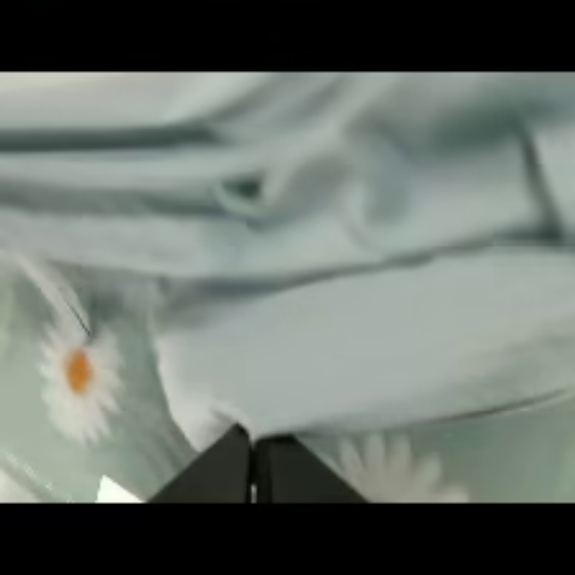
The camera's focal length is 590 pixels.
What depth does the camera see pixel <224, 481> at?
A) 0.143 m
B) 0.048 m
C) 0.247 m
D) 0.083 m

A) 0.143 m

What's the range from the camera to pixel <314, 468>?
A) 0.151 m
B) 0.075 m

A) 0.151 m

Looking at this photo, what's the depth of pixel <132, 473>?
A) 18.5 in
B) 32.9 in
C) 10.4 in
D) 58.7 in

A) 18.5 in

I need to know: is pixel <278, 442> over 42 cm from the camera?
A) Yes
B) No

B) No

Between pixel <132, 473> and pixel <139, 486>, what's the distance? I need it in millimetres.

12 mm

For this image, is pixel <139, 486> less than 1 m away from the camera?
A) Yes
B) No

A) Yes

